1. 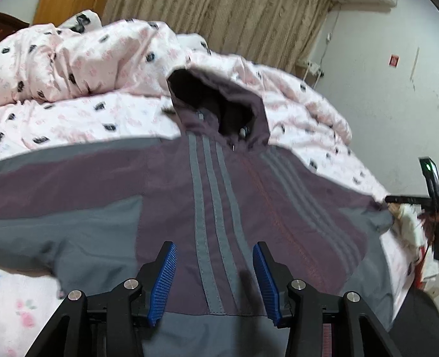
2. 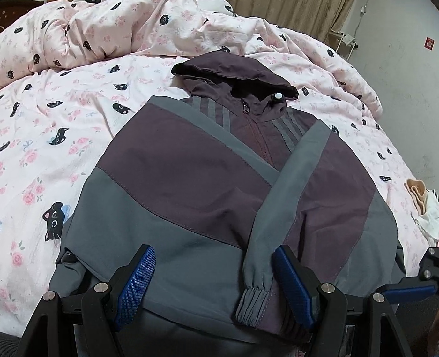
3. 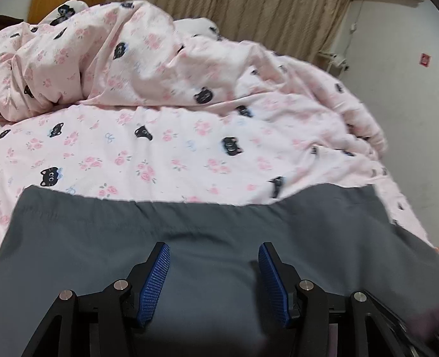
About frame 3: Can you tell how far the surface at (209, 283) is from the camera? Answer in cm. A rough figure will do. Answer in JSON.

{"result_cm": 10}

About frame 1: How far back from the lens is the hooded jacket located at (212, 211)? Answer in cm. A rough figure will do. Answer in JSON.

{"result_cm": 17}

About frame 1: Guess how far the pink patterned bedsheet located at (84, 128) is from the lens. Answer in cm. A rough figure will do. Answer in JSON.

{"result_cm": 27}

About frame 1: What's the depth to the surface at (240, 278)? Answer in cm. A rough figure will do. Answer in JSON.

{"result_cm": 13}

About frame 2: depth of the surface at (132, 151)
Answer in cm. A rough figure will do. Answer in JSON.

{"result_cm": 15}

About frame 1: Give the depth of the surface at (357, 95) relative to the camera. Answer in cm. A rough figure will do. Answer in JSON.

{"result_cm": 135}

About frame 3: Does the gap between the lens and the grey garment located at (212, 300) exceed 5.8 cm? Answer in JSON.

{"result": true}

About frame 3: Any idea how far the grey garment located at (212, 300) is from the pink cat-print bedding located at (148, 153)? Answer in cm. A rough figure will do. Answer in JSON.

{"result_cm": 18}

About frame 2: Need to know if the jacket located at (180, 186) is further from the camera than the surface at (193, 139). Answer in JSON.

{"result": false}

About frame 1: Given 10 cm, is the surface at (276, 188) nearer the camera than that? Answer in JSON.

{"result": false}

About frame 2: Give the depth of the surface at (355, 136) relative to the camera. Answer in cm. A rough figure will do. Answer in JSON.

{"result_cm": 40}

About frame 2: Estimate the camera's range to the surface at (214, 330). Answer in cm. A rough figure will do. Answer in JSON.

{"result_cm": 8}

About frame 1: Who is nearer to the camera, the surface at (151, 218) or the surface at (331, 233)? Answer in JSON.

{"result": "surface at (151, 218)"}

